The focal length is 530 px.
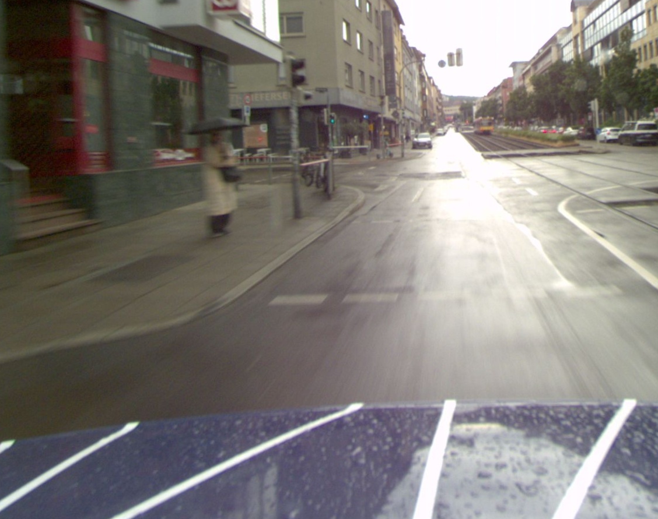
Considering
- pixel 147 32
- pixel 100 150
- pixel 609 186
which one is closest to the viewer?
pixel 100 150

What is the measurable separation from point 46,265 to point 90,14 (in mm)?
4547

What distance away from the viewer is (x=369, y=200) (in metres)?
14.0

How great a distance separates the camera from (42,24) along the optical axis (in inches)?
363

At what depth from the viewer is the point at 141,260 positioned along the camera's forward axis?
26.4ft

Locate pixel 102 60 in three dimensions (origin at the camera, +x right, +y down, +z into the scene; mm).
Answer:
(-3920, -3598, 10100)

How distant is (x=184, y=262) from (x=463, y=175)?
45.5 ft

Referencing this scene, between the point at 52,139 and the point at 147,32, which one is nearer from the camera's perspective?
the point at 52,139

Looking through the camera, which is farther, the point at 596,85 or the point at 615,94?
the point at 596,85

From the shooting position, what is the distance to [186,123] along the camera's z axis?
13941mm

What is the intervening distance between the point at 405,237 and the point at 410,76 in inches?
2782

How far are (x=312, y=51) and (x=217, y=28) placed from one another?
69.6 ft

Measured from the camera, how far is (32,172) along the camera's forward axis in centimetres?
1001

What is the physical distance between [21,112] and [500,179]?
41.8ft

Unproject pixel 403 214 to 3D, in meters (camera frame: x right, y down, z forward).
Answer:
(1.68, -0.96, 11.52)

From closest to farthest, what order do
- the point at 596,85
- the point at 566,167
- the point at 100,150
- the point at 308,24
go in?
the point at 100,150 → the point at 566,167 → the point at 308,24 → the point at 596,85

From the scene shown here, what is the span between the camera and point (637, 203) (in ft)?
32.0

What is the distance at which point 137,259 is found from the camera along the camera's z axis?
8.12 m

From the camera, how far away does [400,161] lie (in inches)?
1198

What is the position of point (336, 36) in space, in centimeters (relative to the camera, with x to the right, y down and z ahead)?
(46, -1356, 3145)

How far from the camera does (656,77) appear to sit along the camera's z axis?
36.7 metres

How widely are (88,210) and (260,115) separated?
25.6 metres

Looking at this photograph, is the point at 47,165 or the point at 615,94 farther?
the point at 615,94
